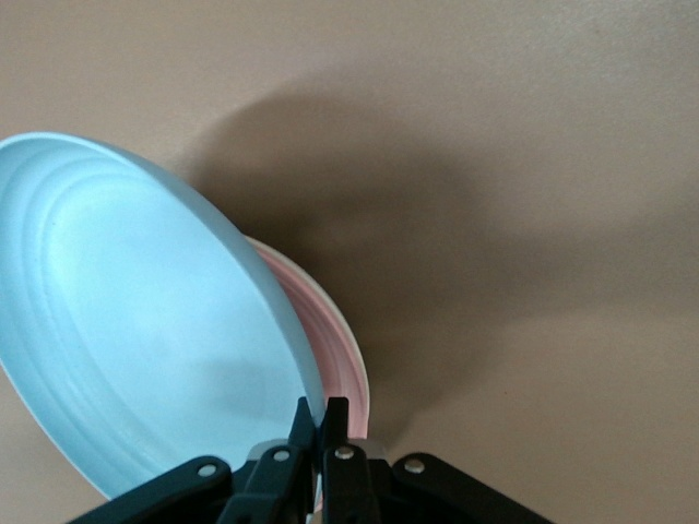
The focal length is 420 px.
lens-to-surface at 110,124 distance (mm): 248
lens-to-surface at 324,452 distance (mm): 119
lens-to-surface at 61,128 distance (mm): 257
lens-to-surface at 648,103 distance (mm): 175
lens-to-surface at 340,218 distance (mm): 229
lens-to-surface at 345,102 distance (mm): 208
